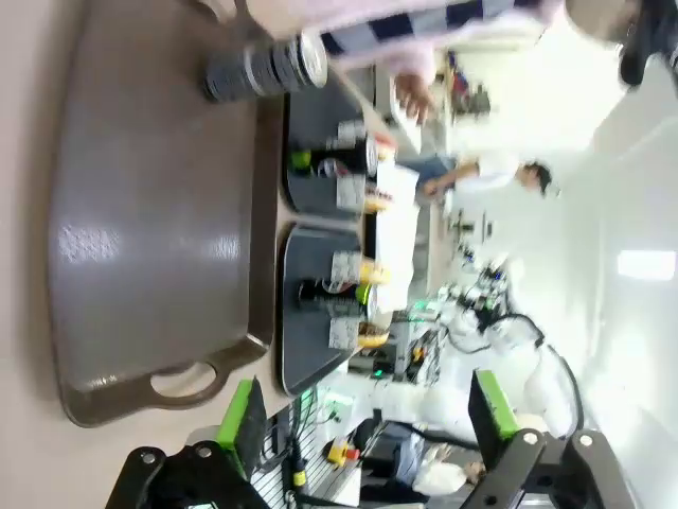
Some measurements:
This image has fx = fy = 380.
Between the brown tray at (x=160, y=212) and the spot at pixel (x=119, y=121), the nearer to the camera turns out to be the spot at pixel (x=119, y=121).
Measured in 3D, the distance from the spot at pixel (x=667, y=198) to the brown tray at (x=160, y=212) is 4050mm.
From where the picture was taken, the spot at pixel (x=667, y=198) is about 2674mm away.
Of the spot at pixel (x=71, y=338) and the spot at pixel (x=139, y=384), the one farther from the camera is the spot at pixel (x=139, y=384).
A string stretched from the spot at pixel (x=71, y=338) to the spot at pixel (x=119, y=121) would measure 168mm.
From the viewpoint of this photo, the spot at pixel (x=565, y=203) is 3986mm away.
